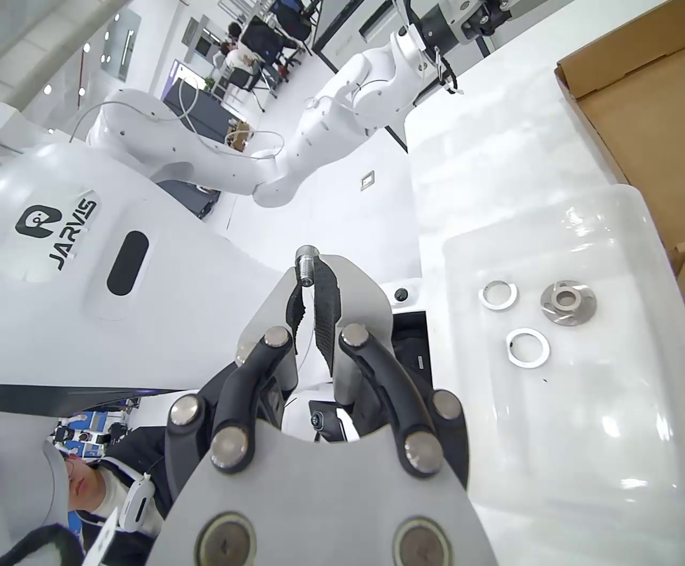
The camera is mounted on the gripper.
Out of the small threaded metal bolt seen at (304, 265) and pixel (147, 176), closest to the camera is the small threaded metal bolt seen at (304, 265).
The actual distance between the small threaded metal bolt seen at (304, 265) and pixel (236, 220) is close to 406 cm.
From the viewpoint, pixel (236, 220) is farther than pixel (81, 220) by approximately 364 cm.
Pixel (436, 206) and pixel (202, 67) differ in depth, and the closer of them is pixel (436, 206).
